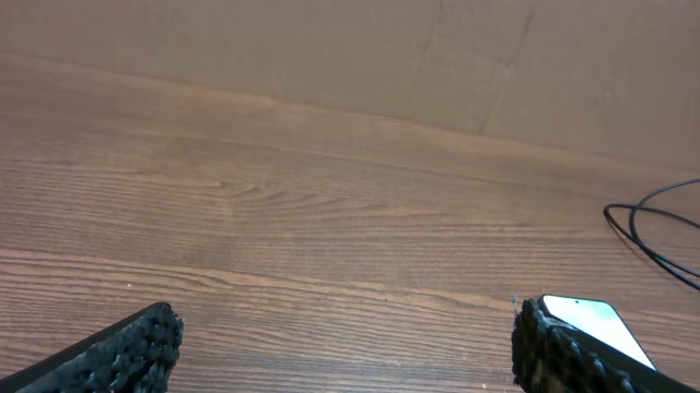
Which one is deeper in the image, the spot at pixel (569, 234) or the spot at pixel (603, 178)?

the spot at pixel (603, 178)

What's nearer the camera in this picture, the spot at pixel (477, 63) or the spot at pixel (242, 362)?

the spot at pixel (242, 362)

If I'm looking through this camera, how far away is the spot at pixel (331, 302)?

292 millimeters

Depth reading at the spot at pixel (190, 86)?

569 millimeters

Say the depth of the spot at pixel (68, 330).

234 millimeters

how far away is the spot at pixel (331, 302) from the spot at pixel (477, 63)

476 millimeters

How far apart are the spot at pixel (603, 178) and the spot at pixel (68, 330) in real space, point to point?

721 millimeters

